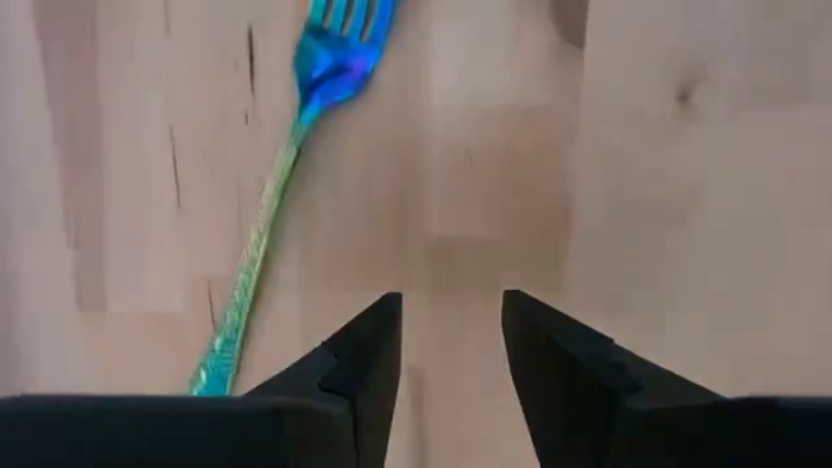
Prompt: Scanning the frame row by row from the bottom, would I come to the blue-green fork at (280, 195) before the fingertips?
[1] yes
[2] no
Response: [2] no

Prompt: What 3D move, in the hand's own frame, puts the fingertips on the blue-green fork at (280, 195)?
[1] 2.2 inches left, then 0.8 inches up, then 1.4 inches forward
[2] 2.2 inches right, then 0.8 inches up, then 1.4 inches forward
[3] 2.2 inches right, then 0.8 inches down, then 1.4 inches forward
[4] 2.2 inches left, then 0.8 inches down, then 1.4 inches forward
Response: [1] 2.2 inches left, then 0.8 inches up, then 1.4 inches forward

